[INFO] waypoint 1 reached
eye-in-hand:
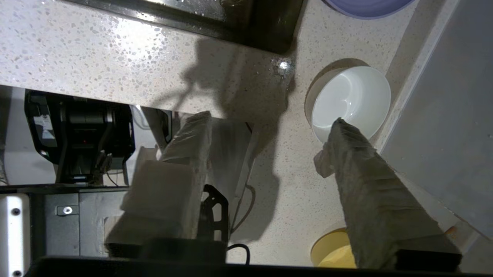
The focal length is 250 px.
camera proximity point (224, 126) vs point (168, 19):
point (168, 19)
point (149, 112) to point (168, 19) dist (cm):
12.1
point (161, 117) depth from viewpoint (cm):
34.0
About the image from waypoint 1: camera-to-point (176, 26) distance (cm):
29.1
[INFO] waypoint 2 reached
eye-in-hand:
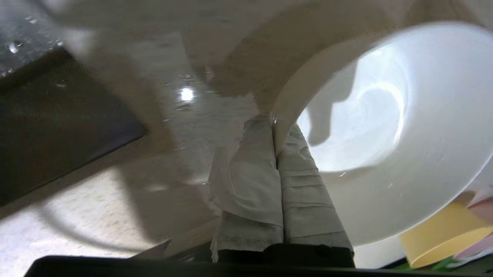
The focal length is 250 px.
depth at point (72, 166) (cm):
14.8
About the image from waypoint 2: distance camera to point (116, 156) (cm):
15.0
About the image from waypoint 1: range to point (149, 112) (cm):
33.4
